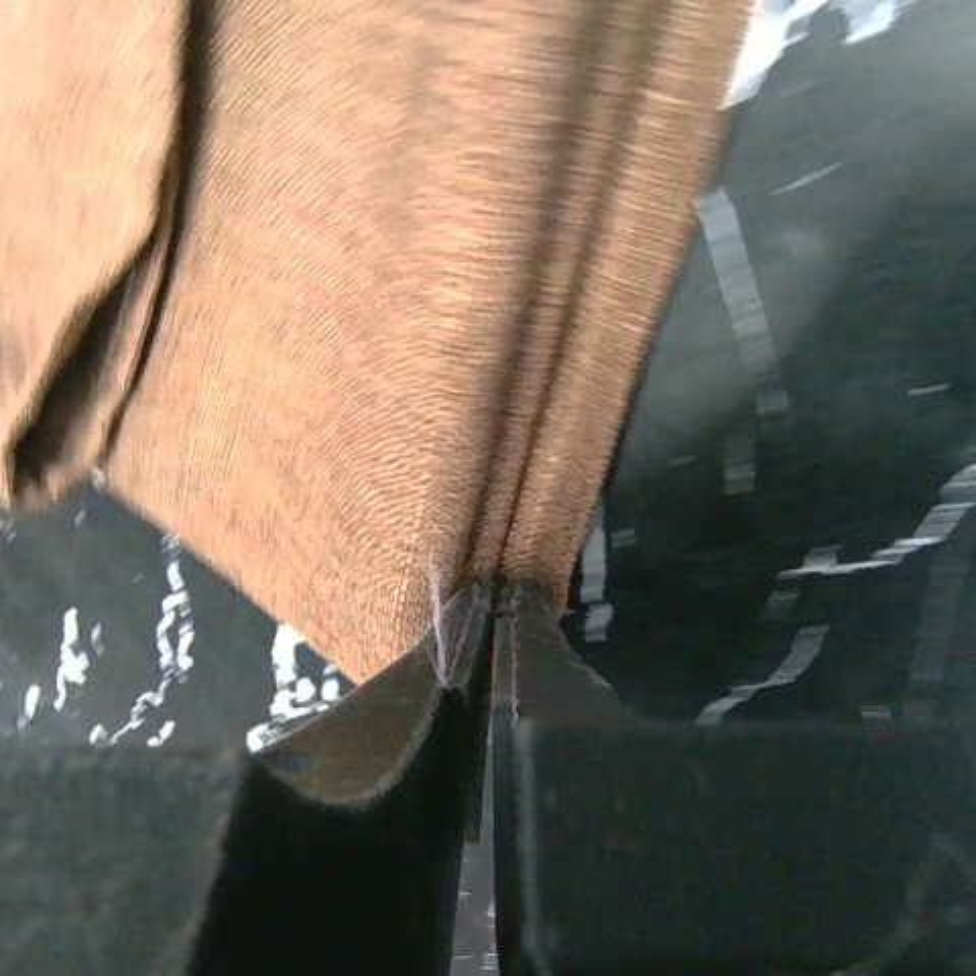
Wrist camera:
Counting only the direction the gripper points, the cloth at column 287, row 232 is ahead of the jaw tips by 4.8 cm.
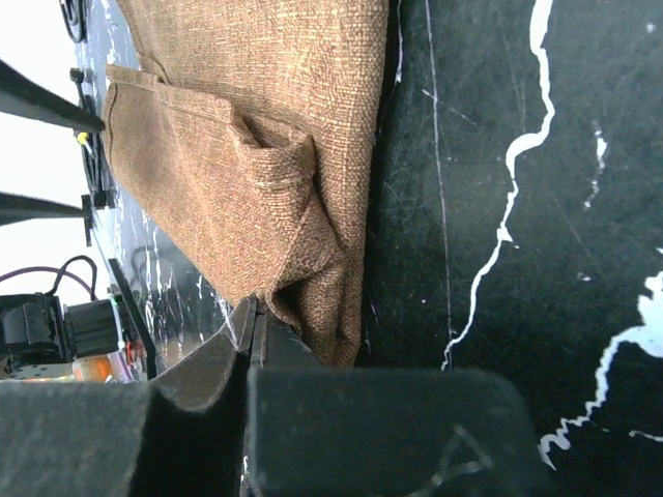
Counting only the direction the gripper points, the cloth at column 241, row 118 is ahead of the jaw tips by 5.2 cm.
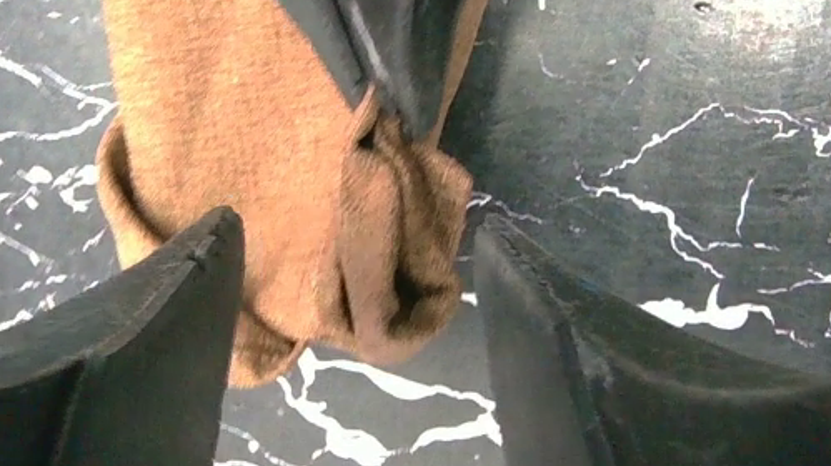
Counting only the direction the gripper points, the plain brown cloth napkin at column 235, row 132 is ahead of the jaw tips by 6.1 cm.
